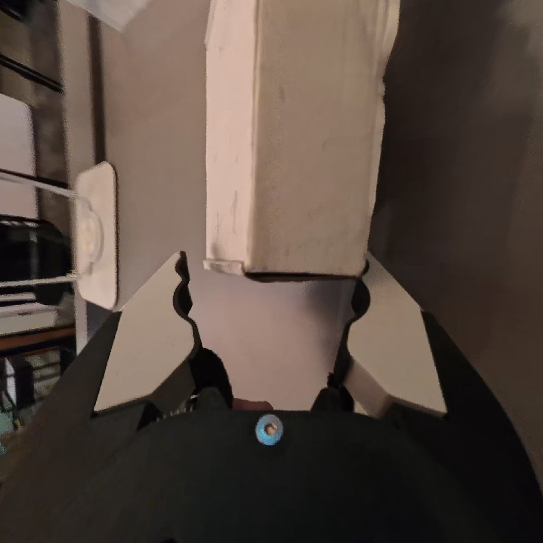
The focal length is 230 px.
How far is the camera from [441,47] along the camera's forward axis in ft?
0.399

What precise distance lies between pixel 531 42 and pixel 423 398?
0.538 feet

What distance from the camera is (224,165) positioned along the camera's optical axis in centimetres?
9.6

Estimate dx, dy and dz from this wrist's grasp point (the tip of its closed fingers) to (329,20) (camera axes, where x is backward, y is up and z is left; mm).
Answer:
(81, 63, -18)

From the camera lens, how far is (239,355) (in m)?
0.213

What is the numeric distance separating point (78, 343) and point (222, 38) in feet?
1.898

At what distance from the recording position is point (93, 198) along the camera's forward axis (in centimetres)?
38.2

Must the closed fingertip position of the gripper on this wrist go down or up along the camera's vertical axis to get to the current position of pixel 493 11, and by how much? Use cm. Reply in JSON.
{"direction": "up", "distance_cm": 11.0}

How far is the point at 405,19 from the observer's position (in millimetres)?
130

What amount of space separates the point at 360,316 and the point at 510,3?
0.534ft

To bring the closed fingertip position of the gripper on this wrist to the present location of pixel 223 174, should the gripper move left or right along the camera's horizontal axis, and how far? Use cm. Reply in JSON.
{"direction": "left", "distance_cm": 2.1}

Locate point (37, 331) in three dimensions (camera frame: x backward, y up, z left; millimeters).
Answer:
(-1824, -484, 1872)

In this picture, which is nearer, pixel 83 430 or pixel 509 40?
pixel 83 430

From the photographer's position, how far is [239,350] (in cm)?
21.3

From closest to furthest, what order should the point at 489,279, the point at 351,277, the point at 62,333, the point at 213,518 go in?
the point at 213,518, the point at 351,277, the point at 489,279, the point at 62,333

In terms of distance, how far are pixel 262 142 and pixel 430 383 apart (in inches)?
3.25

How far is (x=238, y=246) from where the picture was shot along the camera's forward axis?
0.256 ft

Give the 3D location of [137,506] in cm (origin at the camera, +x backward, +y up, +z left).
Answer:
(-3.9, -4.1, 2.3)

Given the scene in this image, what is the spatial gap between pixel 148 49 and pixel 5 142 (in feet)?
15.449

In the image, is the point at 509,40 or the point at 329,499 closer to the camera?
the point at 329,499

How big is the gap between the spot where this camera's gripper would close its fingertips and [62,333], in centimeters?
259.2

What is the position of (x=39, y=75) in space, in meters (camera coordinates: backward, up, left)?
(-1.349, 1.158, 1.374)

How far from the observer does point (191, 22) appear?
23.1 cm

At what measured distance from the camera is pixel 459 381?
62 mm

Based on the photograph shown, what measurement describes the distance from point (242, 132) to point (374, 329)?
79 mm

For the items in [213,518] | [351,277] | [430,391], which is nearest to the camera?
[213,518]

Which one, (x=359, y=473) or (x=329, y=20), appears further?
(x=329, y=20)
